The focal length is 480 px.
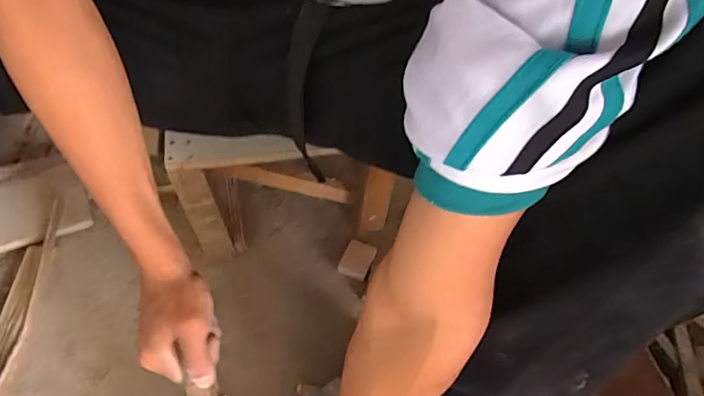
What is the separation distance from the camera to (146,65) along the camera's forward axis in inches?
18.17

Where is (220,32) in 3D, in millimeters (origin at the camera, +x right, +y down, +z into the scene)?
(-119, -149, 428)

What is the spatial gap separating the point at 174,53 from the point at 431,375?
36.5cm

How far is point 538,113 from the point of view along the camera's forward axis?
20.1 cm

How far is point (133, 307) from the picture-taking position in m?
0.668

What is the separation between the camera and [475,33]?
20.5cm

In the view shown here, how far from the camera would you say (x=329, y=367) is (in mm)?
660

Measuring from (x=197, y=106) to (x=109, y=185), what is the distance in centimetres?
12.5

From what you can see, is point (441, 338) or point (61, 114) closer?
point (441, 338)

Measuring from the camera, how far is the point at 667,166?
0.778 ft

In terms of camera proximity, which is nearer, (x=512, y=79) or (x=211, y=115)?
(x=512, y=79)

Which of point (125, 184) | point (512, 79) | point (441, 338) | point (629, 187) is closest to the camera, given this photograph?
point (512, 79)

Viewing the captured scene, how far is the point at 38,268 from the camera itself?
0.645 m

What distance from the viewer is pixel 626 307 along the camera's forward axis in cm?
26.6

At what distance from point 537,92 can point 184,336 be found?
0.323 m

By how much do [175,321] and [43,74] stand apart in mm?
213

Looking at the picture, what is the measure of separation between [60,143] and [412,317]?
11.76 inches

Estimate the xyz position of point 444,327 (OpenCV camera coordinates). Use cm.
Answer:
(5.7, 8.0, 29.5)

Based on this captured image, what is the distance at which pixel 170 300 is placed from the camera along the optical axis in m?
0.394

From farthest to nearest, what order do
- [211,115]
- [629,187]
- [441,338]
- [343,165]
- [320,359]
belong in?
[343,165] > [320,359] > [211,115] > [441,338] > [629,187]

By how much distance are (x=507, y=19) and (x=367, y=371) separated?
25.3 cm

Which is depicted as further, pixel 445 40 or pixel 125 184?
pixel 125 184

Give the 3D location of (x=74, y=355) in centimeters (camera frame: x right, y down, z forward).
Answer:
(-36.8, 21.0, 62.7)
